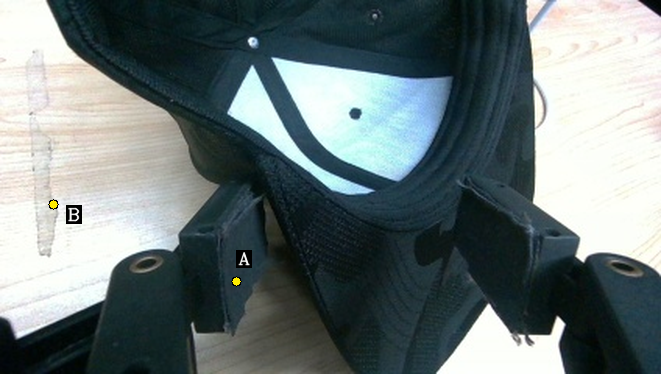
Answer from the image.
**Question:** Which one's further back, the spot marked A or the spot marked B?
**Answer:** spot marked B

